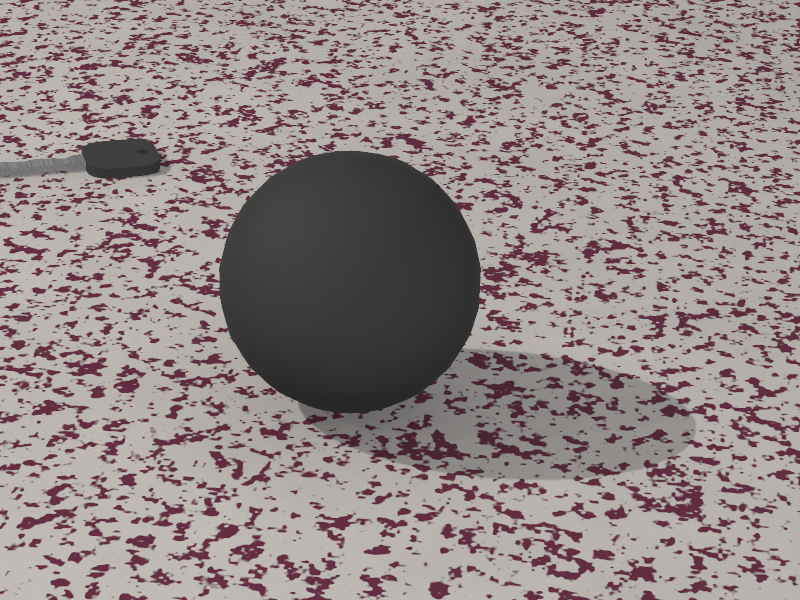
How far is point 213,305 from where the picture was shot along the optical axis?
60.2cm

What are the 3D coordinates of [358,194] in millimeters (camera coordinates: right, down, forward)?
(-10, -26, 515)

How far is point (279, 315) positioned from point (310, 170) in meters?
0.038

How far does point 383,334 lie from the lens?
0.512 metres

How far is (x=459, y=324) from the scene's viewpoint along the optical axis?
0.526 metres

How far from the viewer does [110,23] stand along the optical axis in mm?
821

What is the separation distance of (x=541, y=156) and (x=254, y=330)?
0.214m

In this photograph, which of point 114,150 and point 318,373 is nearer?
point 318,373

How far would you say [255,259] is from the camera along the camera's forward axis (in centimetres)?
51.7

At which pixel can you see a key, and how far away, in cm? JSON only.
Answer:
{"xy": [97, 160], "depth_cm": 68.7}

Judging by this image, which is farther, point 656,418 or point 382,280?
point 656,418

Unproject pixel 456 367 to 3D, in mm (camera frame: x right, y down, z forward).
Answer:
(15, 18, 572)

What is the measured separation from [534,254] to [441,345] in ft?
0.402

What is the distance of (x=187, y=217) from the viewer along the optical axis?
65.7 centimetres

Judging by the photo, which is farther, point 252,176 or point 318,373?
point 252,176

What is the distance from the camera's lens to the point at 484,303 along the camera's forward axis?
0.608 m

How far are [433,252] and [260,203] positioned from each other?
4.5 cm

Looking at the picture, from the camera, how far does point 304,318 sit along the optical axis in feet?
1.676
